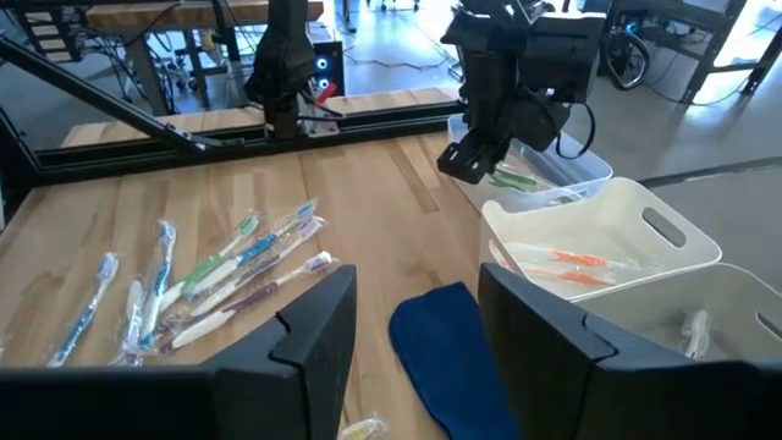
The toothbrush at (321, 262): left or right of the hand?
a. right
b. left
b
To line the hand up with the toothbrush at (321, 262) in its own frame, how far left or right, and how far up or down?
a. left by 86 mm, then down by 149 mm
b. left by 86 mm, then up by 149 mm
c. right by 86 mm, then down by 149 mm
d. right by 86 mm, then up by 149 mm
a
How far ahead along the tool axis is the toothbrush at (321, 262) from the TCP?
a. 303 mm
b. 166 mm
a
